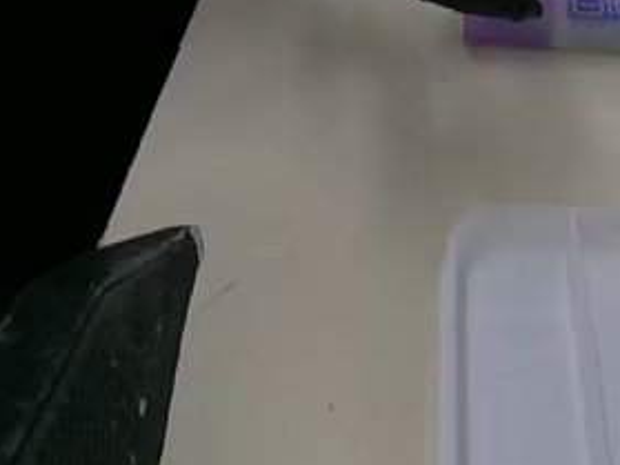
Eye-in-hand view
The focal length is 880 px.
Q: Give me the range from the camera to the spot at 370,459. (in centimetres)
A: 23.2 cm
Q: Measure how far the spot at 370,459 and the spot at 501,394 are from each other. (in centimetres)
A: 3.9 cm
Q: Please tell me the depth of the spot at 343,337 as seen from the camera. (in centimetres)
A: 25.6 cm
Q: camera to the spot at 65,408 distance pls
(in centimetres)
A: 7.1 cm
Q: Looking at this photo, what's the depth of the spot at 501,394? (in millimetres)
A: 235 mm
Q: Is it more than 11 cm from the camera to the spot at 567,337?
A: yes
